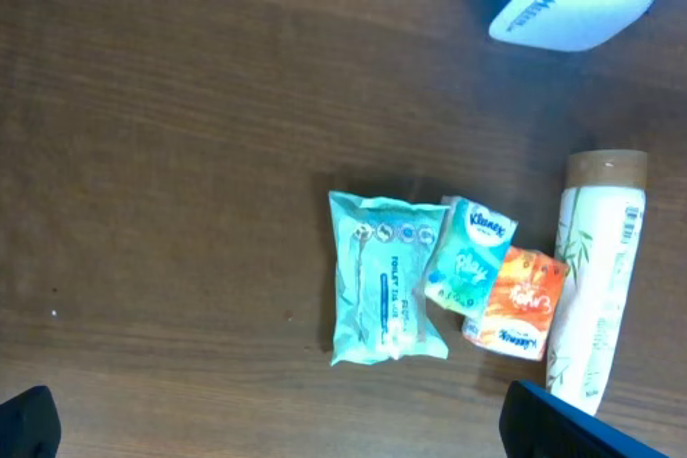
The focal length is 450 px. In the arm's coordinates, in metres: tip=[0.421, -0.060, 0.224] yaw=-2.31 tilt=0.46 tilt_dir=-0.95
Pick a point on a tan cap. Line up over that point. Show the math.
Tan cap: pixel (615, 168)
Where the gripper would land: (248, 293)
Error right in the image ≈ 0.249 m
Error up in the image ≈ 0.092 m
Image right, in the arm's axes = (cos(yaw), sin(yaw)) = (cos(-2.31), sin(-2.31)) = (-0.674, -0.739)
Image up, in the arm's axes = (-sin(yaw), cos(yaw)) = (0.739, -0.674)
Move = error right × image right + error up × image up = 0.249 × (-0.674, -0.739) + 0.092 × (0.739, -0.674) = (-0.100, -0.246) m
Goal = tip + move = (0.421, -0.060) + (-0.100, -0.246) = (0.321, -0.306) m
Length of the move = √((-0.100)² + (-0.246)²) = 0.266 m
Lined up before the move (within 0.02 m)? 0.266 ≥ 0.02, so no
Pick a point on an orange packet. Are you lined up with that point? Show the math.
Orange packet: pixel (510, 331)
Where the gripper would land: (248, 293)
Error right in the image ≈ 0.189 m
Error up in the image ≈ -0.025 m
Image right, in the arm's axes = (cos(yaw), sin(yaw)) = (cos(-2.31), sin(-2.31)) = (-0.674, -0.739)
Image up, in the arm's axes = (-sin(yaw), cos(yaw)) = (0.739, -0.674)
Move = error right × image right + error up × image up = 0.189 × (-0.674, -0.739) + (-0.025) × (0.739, -0.674) = (-0.146, -0.123) m
Goal = tip + move = (0.421, -0.060) + (-0.146, -0.123) = (0.275, -0.183) m
Length of the move = √((-0.146)² + (-0.123)²) = 0.191 m
Lined up (within 0.02 m)? 0.191 ≥ 0.02, so no
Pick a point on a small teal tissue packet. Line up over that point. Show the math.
Small teal tissue packet: pixel (384, 227)
Where the gripper would land: (248, 293)
Error right in the image ≈ 0.090 m
Error up in the image ≈ 0.048 m
Image right, in the arm's axes = (cos(yaw), sin(yaw)) = (cos(-2.31), sin(-2.31)) = (-0.674, -0.739)
Image up, in the arm's axes = (-sin(yaw), cos(yaw)) = (0.739, -0.674)
Move = error right × image right + error up × image up = 0.090 × (-0.674, -0.739) + 0.048 × (0.739, -0.674) = (-0.025, -0.099) m
Goal = tip + move = (0.421, -0.060) + (-0.025, -0.099) = (0.396, -0.159) m
Length of the move = √((-0.025)² + (-0.099)²) = 0.102 m
Lined up before the move (within 0.02 m)? 0.102 ≥ 0.02, so no
